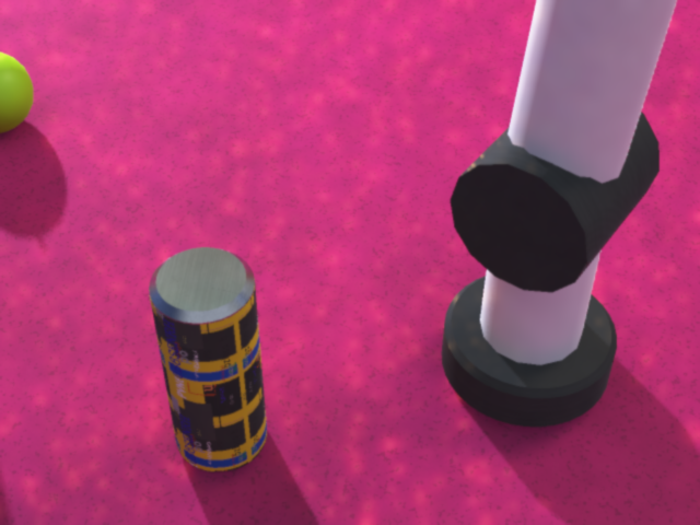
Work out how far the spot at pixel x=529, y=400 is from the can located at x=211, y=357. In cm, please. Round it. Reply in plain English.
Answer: The 3D distance between the spot at pixel x=529, y=400 and the can located at x=211, y=357 comes to 19 cm.
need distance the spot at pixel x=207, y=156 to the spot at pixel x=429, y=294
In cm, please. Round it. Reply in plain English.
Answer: A string stretched from the spot at pixel x=207, y=156 to the spot at pixel x=429, y=294 would measure 21 cm.
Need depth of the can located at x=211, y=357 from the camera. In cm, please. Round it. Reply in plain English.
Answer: The distance between the lens and the can located at x=211, y=357 is 55 cm.
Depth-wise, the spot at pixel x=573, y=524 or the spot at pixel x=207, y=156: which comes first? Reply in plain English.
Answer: Comparing the spot at pixel x=573, y=524 with the spot at pixel x=207, y=156, the nearer to the camera is the spot at pixel x=573, y=524.
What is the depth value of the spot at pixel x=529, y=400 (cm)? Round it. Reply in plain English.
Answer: Measured from the camera, the spot at pixel x=529, y=400 is 63 cm away.
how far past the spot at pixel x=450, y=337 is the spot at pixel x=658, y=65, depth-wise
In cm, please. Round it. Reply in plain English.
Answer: The range offset of the spot at pixel x=658, y=65 beyond the spot at pixel x=450, y=337 is 26 cm.
